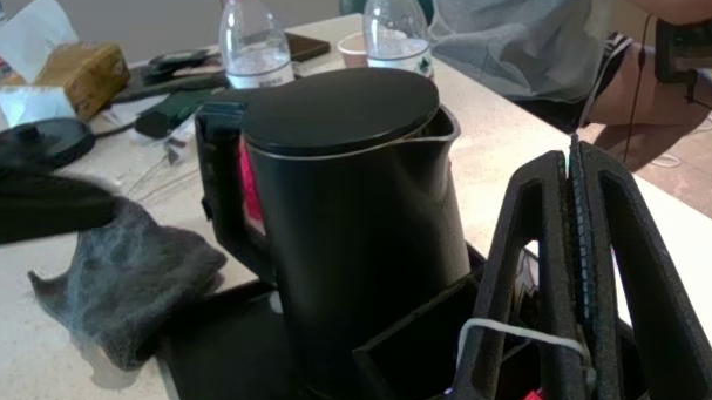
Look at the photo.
- Which is closer: the point at x=2, y=110, the point at x=21, y=344?
A) the point at x=2, y=110
B) the point at x=21, y=344
- B)
- distance camera the grey cloth at x=130, y=282
A) 0.645 metres
B) 0.318 metres
- A)
- What is the Euclidean distance between the grey cloth at x=130, y=282 and the point at x=251, y=101?
A) 0.422 metres
B) 0.778 metres
C) 0.124 metres
D) 0.229 metres
- D)
